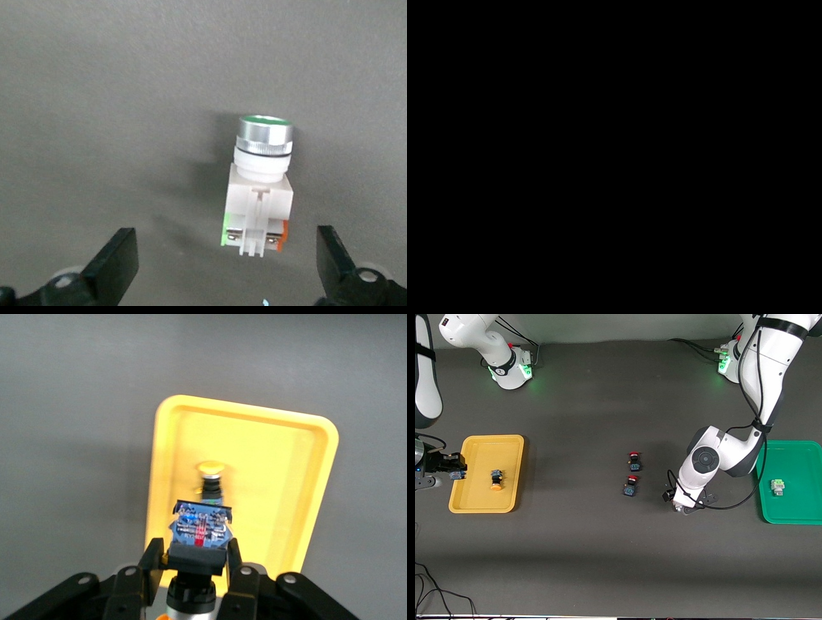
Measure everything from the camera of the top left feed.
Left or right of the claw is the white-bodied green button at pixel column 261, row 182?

Right

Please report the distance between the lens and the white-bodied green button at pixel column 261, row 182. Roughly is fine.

15 centimeters

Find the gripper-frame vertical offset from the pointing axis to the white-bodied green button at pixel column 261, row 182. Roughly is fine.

Up by 4 centimeters

